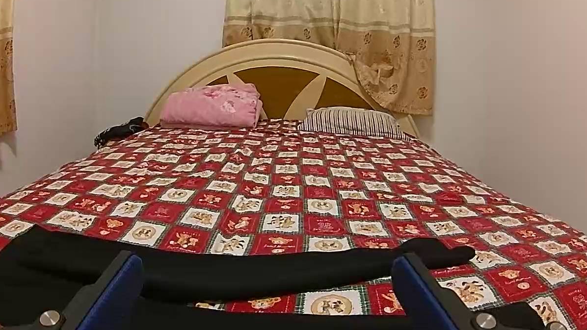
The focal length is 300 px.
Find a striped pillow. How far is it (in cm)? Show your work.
Pixel: (360, 122)
Edges: (305, 117), (398, 125)
Size in pixels = √((398 − 305)² + (125 − 117)²) = 93 px
Physical size ≈ 54.3 cm
Depth = focal length × physical size ÷ size in pixels = 300 × 54.3 ÷ 93 = 175.2 cm
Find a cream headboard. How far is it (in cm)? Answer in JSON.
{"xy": [294, 75], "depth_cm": 193.2}
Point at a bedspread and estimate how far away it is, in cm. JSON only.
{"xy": [269, 188], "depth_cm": 83.5}
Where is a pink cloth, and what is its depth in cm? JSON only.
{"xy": [207, 106], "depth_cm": 167.6}
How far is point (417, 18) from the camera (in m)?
1.709
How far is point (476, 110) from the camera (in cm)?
181.8
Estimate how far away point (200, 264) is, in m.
0.455
